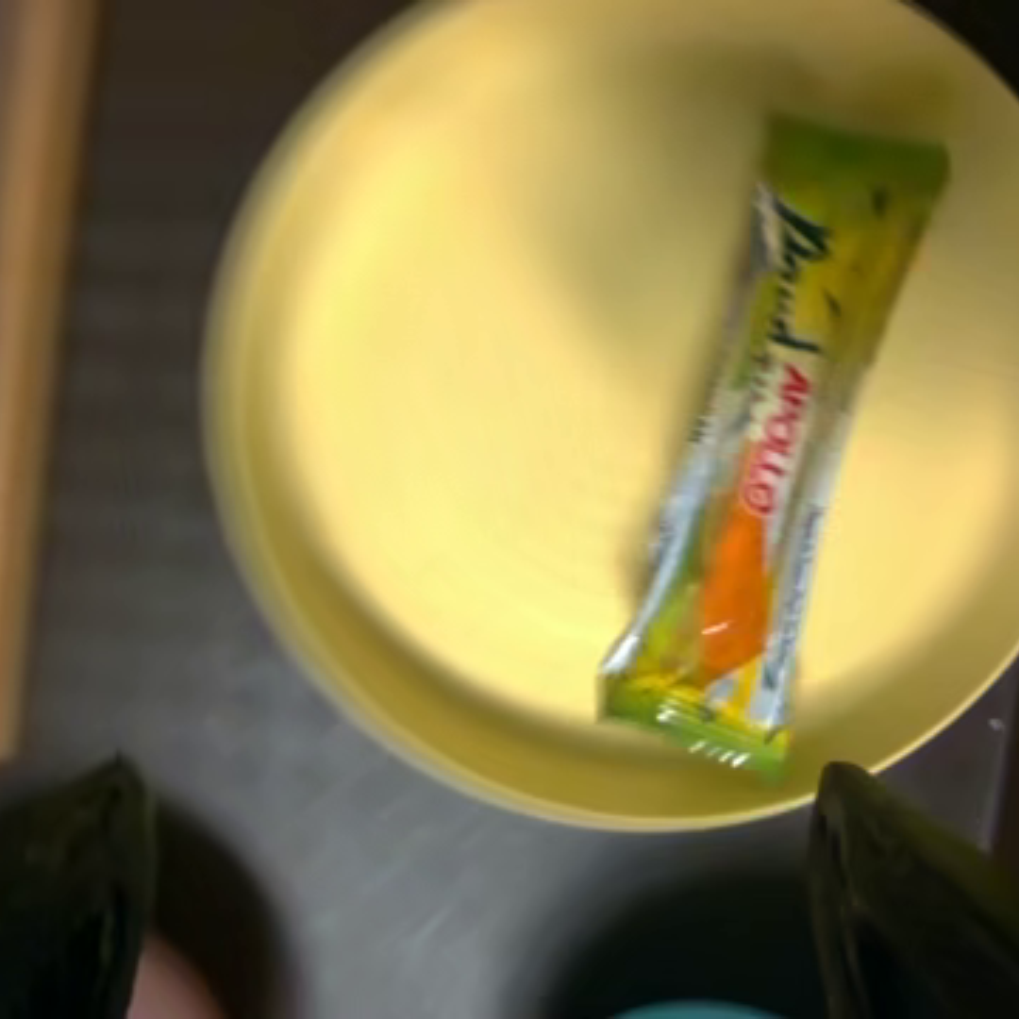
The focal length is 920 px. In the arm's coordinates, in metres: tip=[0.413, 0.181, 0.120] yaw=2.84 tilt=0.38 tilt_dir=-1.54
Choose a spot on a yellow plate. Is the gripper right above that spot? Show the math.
Yellow plate: pixel (474, 278)
Going straight down, the gripper lands at: (537, 625)
Error right in the image ≈ -0.015 m
Error up in the image ≈ 0.076 m
Image right, in the arm's axes = (cos(yaw), sin(yaw)) = (cos(2.84), sin(2.84)) = (-0.955, 0.297)
Image up, in the arm's axes = (-sin(yaw), cos(yaw)) = (-0.297, -0.955)
Move = error right × image right + error up × image up = -0.015 × (-0.955, 0.297) + 0.076 × (-0.297, -0.955) = (-0.008, -0.077) m
Goal = tip + move = (0.413, 0.181) + (-0.008, -0.077) = (0.405, 0.104) m
Length of the move = √((-0.008)² + (-0.077)²) = 0.077 m
Lined up (within 0.02 m)? 0.077 ≥ 0.02, so no
